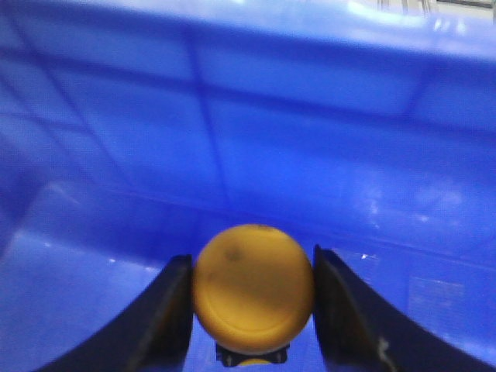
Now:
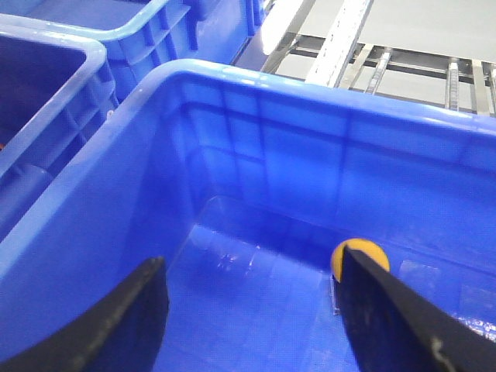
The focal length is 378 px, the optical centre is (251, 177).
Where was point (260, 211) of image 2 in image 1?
[122, 199]
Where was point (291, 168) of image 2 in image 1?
[135, 138]
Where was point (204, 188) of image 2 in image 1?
[24, 175]
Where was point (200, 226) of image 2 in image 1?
[26, 234]
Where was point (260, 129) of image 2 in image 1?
[52, 77]
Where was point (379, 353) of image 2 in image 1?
on the gripper
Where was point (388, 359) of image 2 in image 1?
on the gripper
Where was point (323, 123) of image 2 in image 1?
[148, 56]
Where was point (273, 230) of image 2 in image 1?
[142, 225]
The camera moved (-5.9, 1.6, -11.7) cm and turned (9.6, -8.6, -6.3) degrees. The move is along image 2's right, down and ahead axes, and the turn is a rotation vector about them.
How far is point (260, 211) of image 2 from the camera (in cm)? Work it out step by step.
In image 1: (122, 199)
Lens distortion: small
Without the rotation = (122, 199) rotated by (-9.6, 8.6, 6.3) degrees = (176, 250)
Disparity in x = 176 - 260 = -84 px
Pixels from centre = 176 - 251 = -75 px
Depth = (focal length · move right - pixels from centre · move ahead) / disparity = (378 · (-5.9) - (-75) · (-11.7)) / (-84) = (-2230.2 - 877.5) / (-84) = -3107.7 / (-84) = 37.0 cm
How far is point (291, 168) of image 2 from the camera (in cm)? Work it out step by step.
In image 1: (135, 138)
Lens distortion: small
Without the rotation = (135, 138) rotated by (-9.6, 8.6, 6.3) degrees = (197, 193)
Disparity in x = 197 - 291 = -94 px
Pixels from centre = 197 - 251 = -54 px
Depth = (focal length · move right - pixels from centre · move ahead) / disparity = (378 · (-5.9) - (-54) · (-11.7)) / (-94) = (-2230.2 - 631.8) / (-94) = -2862 / (-94) = 30.4 cm
